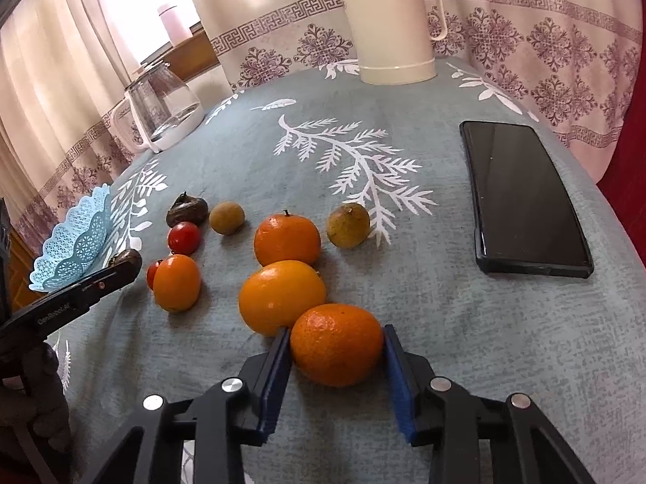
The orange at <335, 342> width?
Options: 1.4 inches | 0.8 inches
1.4 inches
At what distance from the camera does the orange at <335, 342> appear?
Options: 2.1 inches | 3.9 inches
3.9 inches
